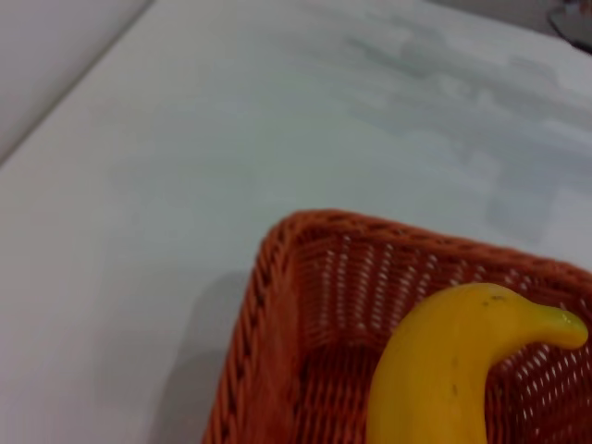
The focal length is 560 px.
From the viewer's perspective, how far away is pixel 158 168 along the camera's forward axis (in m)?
0.48

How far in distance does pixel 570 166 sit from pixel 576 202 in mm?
46

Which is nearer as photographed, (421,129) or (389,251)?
(389,251)

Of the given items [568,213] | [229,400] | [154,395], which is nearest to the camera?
[229,400]

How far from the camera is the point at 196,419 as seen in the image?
358 mm

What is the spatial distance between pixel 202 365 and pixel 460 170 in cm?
29.3

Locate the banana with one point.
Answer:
(444,370)

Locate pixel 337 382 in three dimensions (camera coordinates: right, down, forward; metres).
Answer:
(0.031, 0.104, 0.371)

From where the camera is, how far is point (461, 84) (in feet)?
1.96

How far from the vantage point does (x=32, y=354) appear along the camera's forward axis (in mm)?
371

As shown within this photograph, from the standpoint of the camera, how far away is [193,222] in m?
0.45

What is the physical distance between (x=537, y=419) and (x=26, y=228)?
1.254ft

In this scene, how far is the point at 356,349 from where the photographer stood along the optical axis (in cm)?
38.8

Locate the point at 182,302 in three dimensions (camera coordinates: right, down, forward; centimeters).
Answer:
(-7.7, 5.7, 40.6)

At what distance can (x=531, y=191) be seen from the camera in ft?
1.68

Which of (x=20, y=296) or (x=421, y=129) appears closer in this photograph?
(x=20, y=296)

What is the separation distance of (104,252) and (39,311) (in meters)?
0.06

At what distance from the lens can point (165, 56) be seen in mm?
573
